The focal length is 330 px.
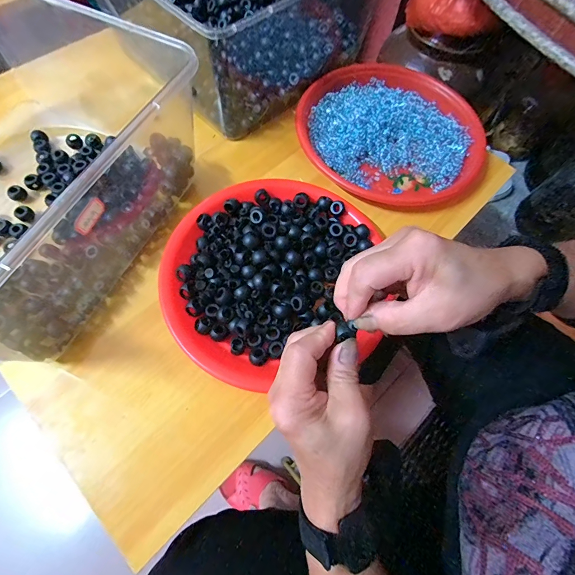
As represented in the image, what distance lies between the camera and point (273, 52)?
0.436 meters

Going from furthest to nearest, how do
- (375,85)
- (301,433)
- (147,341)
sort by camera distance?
(375,85), (147,341), (301,433)

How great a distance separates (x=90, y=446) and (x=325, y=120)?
45.3cm

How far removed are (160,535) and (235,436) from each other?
0.091 m

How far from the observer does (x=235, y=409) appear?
31.4 centimetres

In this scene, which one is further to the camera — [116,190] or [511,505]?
[116,190]

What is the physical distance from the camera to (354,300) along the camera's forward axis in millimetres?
222

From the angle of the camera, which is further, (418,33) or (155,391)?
(418,33)

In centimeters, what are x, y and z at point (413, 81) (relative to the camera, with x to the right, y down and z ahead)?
(18.3, -29.9, 48.3)

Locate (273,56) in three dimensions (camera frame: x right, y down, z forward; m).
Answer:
(-0.018, -0.304, 0.437)

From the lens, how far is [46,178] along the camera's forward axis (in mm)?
385

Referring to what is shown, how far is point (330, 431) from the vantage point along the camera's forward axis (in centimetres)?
20.6

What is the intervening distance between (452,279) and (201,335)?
22.3 cm

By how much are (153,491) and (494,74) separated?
3.842 ft

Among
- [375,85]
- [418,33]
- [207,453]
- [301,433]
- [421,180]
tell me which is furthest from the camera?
[418,33]

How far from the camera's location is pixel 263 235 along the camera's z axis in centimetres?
33.5

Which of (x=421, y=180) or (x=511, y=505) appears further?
(x=421, y=180)

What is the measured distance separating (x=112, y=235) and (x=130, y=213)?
1.16 inches

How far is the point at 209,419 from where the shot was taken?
12.11 inches

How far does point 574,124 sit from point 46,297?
128.7cm

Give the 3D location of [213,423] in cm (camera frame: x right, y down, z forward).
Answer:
(-6.8, 12.5, 30.7)

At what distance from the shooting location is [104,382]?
12.32 inches

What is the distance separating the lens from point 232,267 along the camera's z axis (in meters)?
0.331
